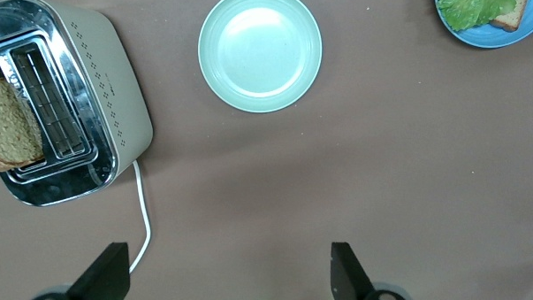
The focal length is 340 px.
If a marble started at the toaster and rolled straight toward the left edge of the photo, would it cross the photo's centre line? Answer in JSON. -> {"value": "no"}
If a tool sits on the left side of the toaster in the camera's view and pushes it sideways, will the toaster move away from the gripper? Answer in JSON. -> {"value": "no"}
